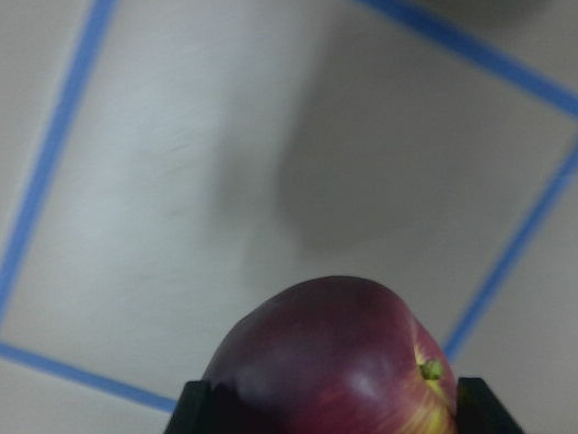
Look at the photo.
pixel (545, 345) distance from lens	0.29m.
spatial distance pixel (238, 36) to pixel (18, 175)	0.12m.
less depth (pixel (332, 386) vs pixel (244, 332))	Pixel (332, 386).
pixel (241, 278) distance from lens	0.27m.
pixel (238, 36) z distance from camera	0.23m.
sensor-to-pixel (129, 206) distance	0.25m.
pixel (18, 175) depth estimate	0.24m.
